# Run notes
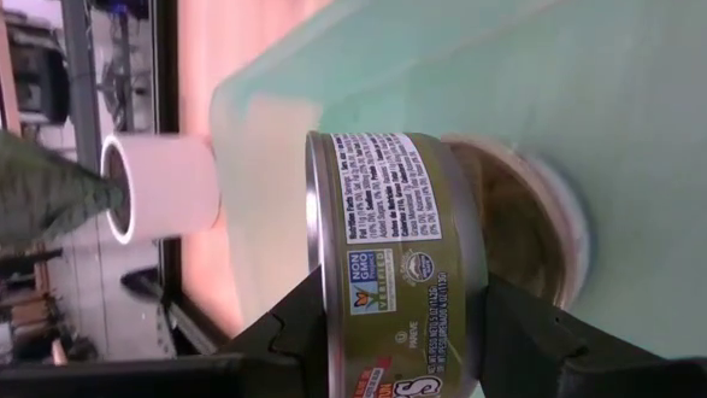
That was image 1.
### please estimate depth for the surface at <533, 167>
about 6.0 inches

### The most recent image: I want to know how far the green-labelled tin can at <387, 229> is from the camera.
about 3.3 inches

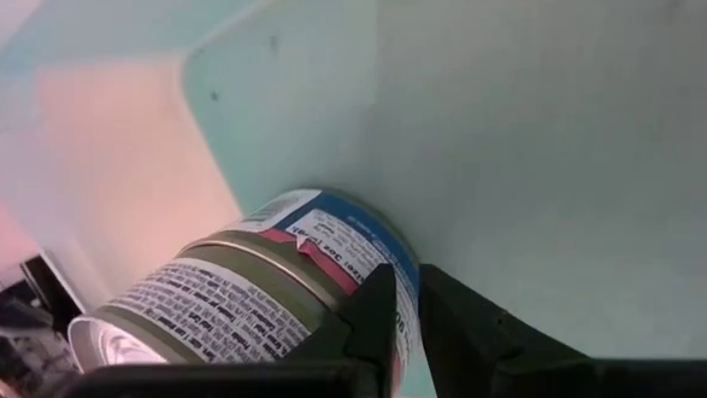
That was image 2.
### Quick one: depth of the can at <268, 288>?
about 4.1 inches

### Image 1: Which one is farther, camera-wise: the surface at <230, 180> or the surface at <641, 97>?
the surface at <230, 180>

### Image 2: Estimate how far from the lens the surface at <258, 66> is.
about 5.3 inches

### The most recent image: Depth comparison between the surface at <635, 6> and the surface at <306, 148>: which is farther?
the surface at <306, 148>

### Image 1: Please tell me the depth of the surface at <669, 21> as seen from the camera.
about 4.8 inches

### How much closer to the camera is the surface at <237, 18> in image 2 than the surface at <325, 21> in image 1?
4.5 inches

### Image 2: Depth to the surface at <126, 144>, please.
about 8.1 inches

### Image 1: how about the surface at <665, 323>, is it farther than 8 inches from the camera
no

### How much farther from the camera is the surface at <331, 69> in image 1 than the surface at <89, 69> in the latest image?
2.3 inches

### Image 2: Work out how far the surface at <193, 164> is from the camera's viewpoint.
about 7.2 inches

